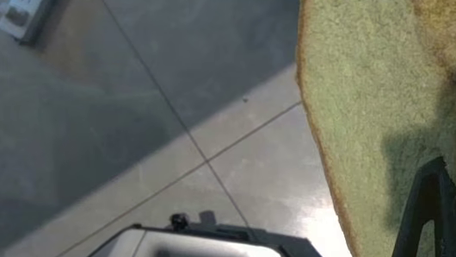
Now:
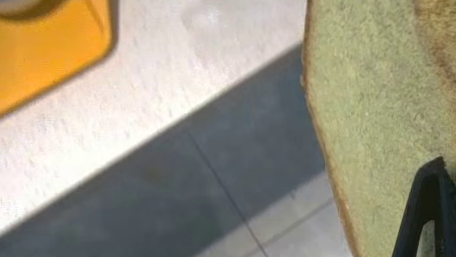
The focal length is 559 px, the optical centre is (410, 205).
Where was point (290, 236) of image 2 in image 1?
[242, 148]
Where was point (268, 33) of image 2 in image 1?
out of view
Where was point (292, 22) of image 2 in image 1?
out of view
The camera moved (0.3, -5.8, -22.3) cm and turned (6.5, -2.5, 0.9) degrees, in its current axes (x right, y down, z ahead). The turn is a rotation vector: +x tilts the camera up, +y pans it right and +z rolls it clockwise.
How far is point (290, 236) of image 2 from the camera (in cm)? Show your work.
Same point in image 1: (242, 148)
Lens distortion: small
Corrected for the turn = (242, 148) rotated by (-6.5, 2.5, -0.9) degrees = (269, 214)
Shift in y = 214 - 236 = -22 px
Pixels from centre = 214 - 205 = 9 px
Depth = (focal length * move down - pixels from centre * move ahead) / shift = (559 * (-5.8) - 9 * (-22.3)) / (-22) = (-3242.2 - (-200.7)) / (-22) = -3041.5 / (-22) = 138.2 cm
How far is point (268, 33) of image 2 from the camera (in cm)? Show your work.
Same point in image 1: out of view, so can't triangulate
Depth by eye ~ 57.3 cm
